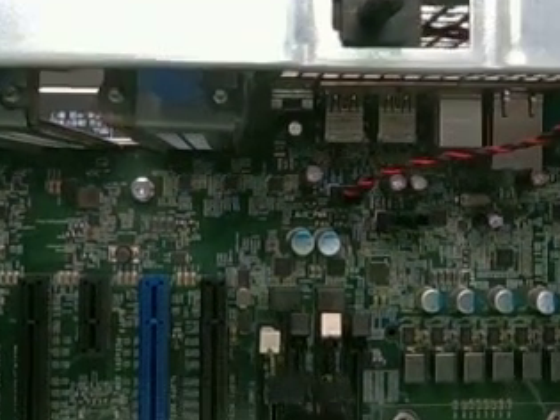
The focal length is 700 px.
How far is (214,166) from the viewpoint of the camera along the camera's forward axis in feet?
0.808

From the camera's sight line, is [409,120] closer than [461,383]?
Yes

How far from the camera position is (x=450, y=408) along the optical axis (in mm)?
255

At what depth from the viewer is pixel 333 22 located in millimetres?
98

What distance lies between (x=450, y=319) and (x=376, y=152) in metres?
0.065

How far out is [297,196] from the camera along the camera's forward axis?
9.79 inches

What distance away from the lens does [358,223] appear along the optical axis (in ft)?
0.822

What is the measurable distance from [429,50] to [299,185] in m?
0.150

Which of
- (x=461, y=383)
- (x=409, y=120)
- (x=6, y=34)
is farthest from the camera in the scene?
(x=461, y=383)

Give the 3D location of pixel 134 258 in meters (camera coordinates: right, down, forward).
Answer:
(-0.051, 0.017, 0.245)

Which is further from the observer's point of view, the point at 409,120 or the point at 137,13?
the point at 409,120

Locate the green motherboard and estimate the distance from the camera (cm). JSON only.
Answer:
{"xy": [235, 235], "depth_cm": 24.8}

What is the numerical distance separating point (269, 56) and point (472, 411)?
0.196m

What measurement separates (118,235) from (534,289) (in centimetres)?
14.9

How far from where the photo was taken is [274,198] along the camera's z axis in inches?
9.77

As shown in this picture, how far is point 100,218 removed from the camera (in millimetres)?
244

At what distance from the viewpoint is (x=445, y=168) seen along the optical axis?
252 millimetres

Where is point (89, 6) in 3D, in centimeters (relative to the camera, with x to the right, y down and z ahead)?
(-2.6, -2.8, 9.4)
